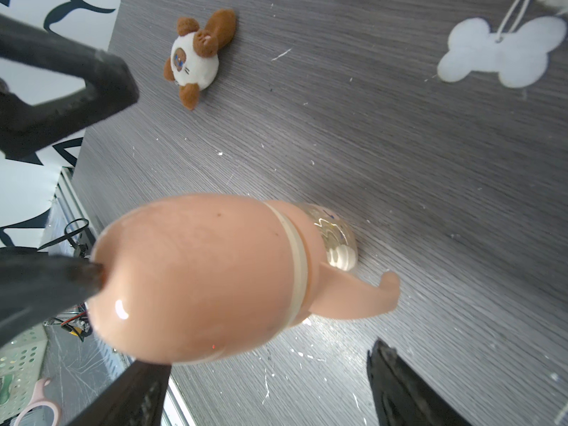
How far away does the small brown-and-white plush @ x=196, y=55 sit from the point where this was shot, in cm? around 26.4cm
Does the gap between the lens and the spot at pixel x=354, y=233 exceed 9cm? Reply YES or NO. YES
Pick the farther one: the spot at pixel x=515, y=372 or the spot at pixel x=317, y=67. the spot at pixel x=317, y=67
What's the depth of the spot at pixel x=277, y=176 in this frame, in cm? around 23.7cm
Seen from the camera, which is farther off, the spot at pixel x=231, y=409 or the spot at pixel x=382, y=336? the spot at pixel x=231, y=409
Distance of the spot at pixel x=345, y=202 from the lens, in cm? around 20.0cm
